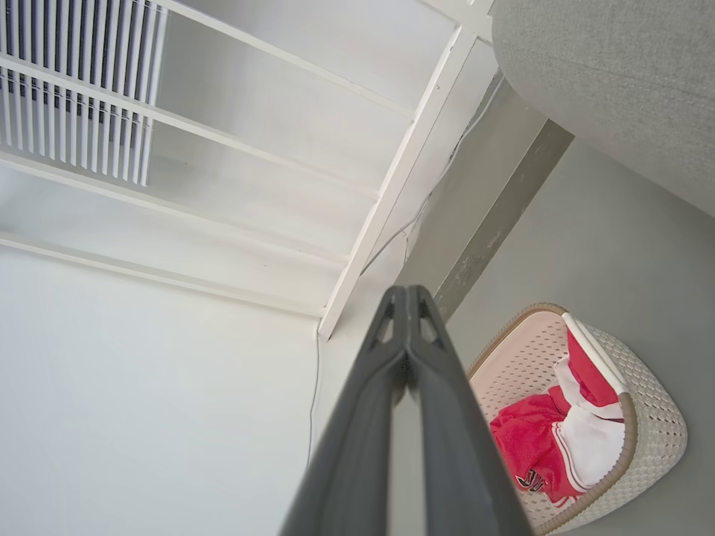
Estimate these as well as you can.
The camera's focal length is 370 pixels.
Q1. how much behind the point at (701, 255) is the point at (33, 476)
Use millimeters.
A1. 430 millimeters

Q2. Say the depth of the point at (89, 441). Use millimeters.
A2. 867 millimeters

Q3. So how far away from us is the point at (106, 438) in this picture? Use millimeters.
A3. 880 millimeters

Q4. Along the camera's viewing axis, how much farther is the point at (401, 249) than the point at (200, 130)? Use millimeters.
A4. 424 millimeters

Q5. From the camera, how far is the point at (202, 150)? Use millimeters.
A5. 986 millimeters

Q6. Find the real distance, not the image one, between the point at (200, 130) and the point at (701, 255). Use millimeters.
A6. 832 millimeters

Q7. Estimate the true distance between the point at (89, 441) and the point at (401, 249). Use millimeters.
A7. 923 millimeters

